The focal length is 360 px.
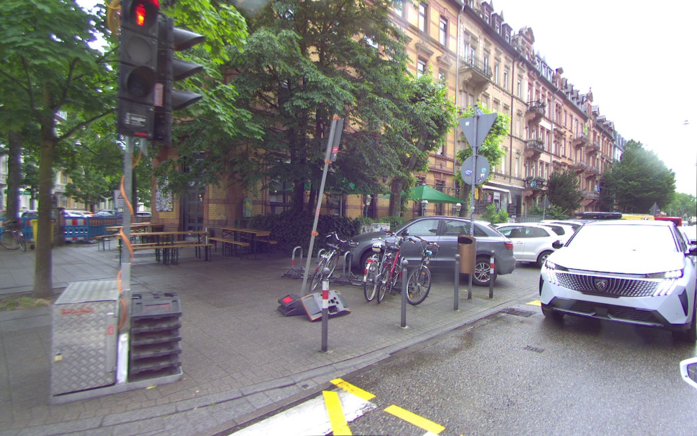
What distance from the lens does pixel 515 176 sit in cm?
3409

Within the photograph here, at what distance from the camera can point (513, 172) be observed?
33.8 m

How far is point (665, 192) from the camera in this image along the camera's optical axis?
175 ft

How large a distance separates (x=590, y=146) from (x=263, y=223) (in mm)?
58018

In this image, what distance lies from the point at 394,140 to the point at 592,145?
5399 cm

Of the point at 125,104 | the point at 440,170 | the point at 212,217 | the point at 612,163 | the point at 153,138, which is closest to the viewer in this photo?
the point at 125,104

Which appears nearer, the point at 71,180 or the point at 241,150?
the point at 241,150

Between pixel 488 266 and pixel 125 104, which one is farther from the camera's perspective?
pixel 488 266

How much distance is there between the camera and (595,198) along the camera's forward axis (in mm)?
59089

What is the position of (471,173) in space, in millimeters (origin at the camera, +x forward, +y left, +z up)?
(7143, -2395, 912)

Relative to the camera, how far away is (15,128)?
17.4ft

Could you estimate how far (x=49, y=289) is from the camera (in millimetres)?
6220

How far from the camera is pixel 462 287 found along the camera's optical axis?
7.96 metres

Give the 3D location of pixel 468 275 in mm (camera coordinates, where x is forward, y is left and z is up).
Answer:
(7166, -2344, -1061)

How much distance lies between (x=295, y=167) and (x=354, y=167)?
190 cm

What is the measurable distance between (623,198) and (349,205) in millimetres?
56297

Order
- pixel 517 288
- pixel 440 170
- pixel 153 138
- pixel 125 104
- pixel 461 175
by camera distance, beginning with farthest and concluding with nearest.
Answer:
1. pixel 440 170
2. pixel 517 288
3. pixel 461 175
4. pixel 153 138
5. pixel 125 104

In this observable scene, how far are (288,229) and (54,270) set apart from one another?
19.6 feet

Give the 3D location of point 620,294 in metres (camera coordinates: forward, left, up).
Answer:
(4.73, -3.56, -0.94)

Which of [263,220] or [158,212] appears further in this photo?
[158,212]

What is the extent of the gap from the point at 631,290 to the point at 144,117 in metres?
5.93

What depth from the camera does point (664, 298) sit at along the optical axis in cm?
452

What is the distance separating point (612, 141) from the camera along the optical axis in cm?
6472
